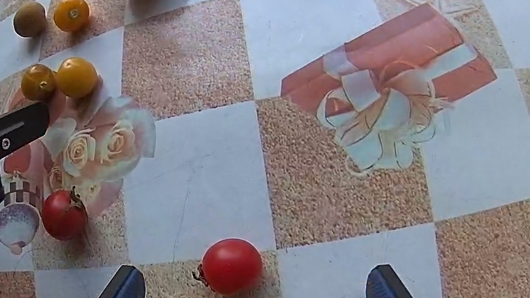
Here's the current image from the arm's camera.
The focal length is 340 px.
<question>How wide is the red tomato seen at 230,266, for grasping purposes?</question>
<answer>2.2 centimetres</answer>
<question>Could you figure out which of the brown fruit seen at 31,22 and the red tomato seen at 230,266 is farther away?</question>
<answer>the brown fruit</answer>
